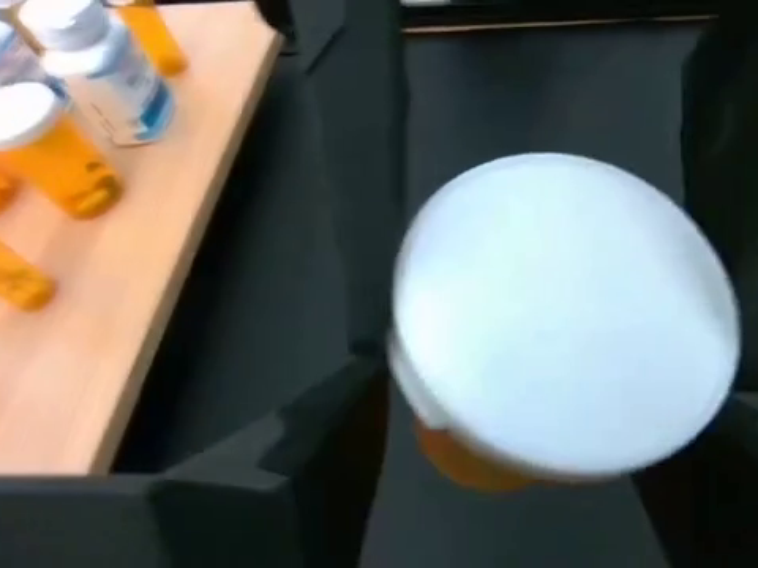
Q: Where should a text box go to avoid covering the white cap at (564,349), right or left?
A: left
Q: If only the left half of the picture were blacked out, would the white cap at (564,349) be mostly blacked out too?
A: no
